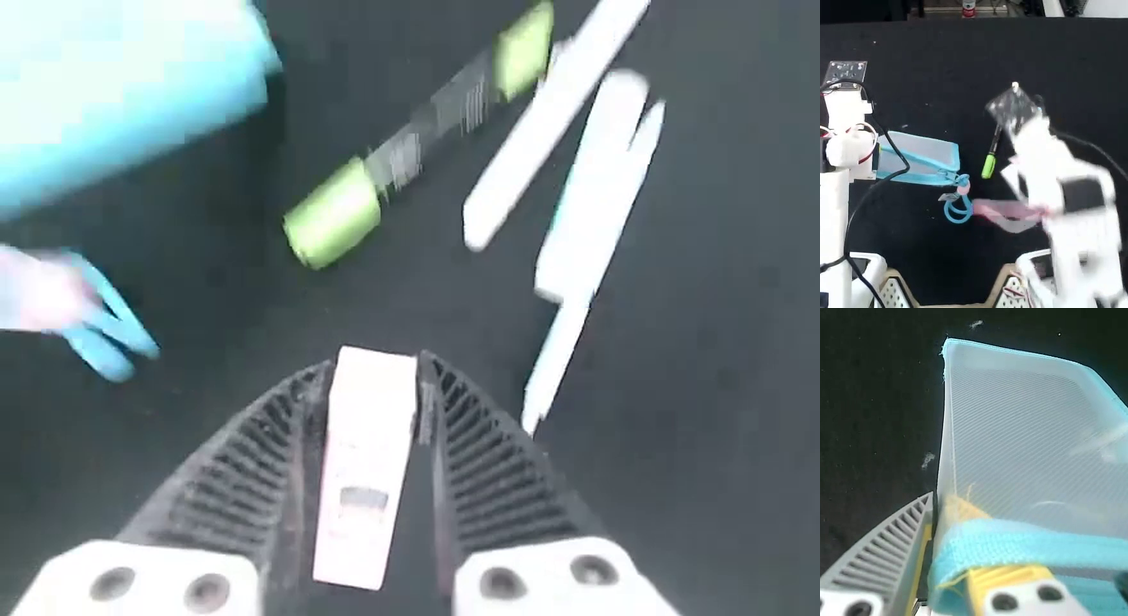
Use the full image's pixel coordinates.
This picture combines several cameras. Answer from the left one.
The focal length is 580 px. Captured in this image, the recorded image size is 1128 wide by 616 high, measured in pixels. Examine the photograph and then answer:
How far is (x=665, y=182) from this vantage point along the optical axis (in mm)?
258

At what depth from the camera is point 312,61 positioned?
22.8 cm

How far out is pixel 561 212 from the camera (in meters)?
0.250

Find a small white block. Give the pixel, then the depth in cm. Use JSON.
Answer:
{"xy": [362, 462], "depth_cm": 12.4}

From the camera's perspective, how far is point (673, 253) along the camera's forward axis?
0.862 feet

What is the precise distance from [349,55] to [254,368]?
0.430ft

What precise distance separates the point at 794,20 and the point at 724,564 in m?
0.255

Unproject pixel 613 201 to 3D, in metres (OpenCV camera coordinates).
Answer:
(0.084, -0.047, 0.252)

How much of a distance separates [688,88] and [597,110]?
45mm

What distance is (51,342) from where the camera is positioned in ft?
0.729

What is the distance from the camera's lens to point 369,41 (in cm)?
23.0

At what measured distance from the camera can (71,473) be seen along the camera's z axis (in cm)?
22.7

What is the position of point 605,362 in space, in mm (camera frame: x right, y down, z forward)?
(85, 25, 263)

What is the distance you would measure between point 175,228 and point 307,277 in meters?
0.054

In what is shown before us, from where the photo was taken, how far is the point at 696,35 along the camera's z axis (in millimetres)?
251
